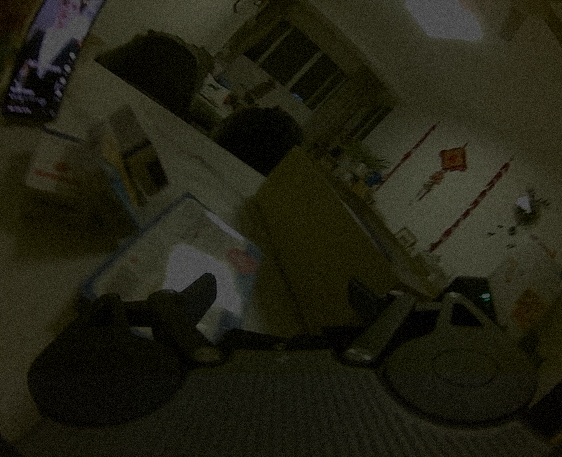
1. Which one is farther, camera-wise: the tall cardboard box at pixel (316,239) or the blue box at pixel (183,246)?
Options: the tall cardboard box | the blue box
the tall cardboard box
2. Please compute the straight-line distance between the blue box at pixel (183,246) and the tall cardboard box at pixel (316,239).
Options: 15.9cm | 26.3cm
15.9cm
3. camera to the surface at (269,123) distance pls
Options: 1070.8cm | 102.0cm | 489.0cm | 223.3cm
102.0cm
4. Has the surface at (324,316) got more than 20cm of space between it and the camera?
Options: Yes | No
Yes
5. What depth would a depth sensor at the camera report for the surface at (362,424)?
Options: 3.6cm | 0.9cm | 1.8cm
3.6cm
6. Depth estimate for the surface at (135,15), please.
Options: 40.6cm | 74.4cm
74.4cm
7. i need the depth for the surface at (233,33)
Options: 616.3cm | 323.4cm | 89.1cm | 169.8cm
323.4cm
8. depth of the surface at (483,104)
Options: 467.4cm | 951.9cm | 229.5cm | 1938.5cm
229.5cm
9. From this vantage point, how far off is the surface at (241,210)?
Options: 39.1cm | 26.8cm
39.1cm
